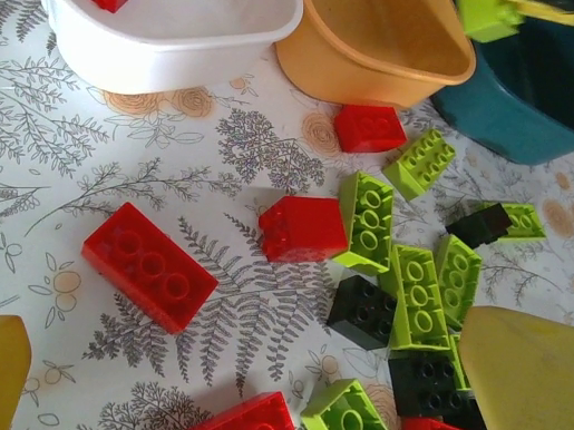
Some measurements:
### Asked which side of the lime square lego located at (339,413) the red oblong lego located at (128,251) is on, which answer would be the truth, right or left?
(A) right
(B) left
B

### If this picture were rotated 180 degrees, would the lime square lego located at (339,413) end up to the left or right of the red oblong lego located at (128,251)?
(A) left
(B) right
A

